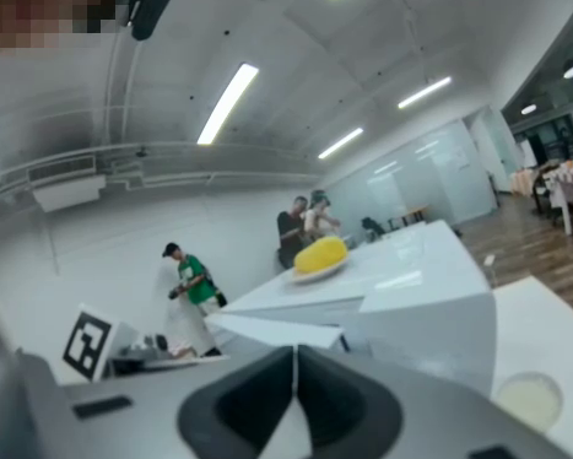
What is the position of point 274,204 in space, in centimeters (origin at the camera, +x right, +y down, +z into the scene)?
(-31.1, -64.2, 470.6)

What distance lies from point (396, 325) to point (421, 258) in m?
0.111

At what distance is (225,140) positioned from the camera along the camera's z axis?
3.824m

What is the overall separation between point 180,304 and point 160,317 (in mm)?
371

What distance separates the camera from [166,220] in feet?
9.403

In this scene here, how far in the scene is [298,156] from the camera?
533.2 centimetres

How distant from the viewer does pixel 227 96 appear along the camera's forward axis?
179.9cm

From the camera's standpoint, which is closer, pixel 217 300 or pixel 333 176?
pixel 217 300

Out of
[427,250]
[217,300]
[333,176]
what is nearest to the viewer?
[427,250]

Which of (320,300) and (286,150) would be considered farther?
(286,150)

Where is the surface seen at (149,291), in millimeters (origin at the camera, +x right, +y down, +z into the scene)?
(-2065, 861, 2303)

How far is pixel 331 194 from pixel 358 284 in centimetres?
607.7

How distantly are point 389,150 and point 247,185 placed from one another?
382.5 cm

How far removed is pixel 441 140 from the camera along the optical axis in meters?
3.552

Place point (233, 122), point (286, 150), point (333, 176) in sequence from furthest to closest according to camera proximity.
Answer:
point (333, 176) → point (286, 150) → point (233, 122)

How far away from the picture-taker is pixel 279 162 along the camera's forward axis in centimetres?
510.3

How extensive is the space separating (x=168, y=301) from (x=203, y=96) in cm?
319.2

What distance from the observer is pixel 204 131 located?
2158 millimetres

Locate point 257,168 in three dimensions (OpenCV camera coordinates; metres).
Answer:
(-0.717, -1.491, 4.471)

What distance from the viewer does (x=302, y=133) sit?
482.9cm

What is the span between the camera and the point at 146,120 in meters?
2.326

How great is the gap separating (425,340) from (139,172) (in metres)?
3.242
